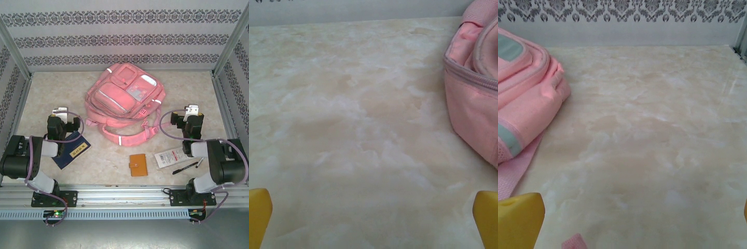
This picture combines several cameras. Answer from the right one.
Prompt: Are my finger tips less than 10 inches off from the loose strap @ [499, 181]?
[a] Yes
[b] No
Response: [a]

